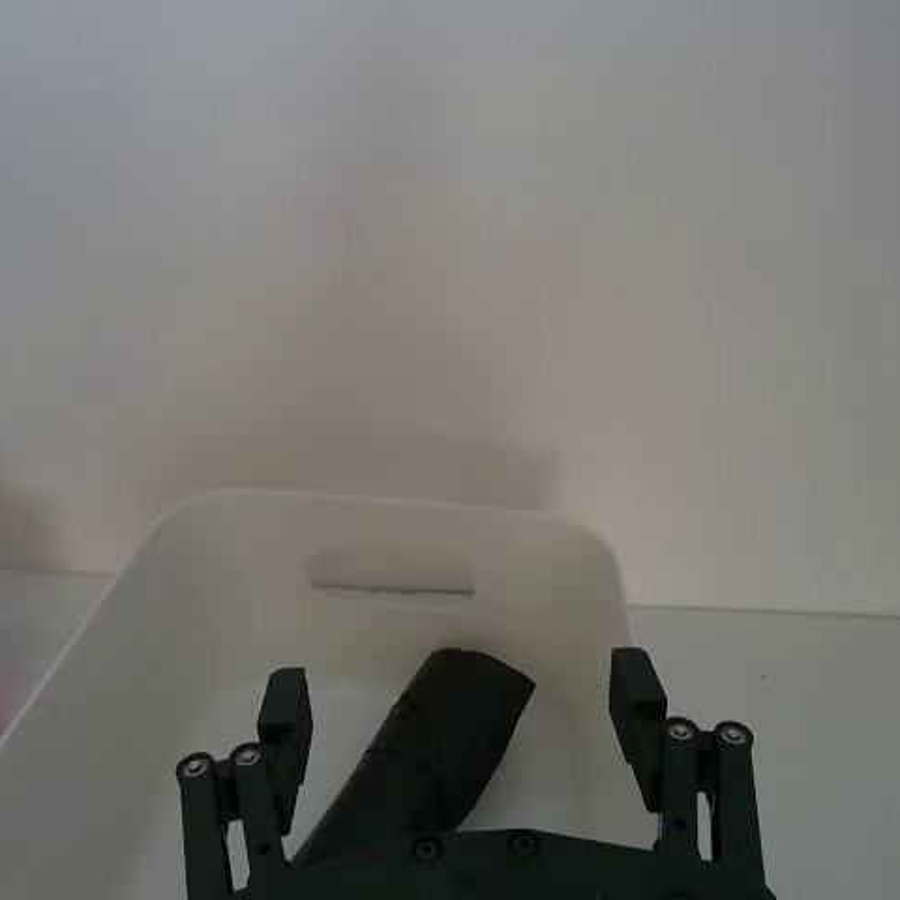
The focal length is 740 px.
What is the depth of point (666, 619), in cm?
43.2
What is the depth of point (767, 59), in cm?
28.4
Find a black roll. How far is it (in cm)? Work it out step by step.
Location: (422, 773)
Endpoints: (372, 745), (471, 809)
Span in the image = sqrt((471 - 372)**2 + (809 - 745)**2) = 118 px
Real span ~ 4.8 cm
Depth = focal length * real span / span in the image = 740 * 4.8 / 118 = 30.1 cm
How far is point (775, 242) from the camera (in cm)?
32.4
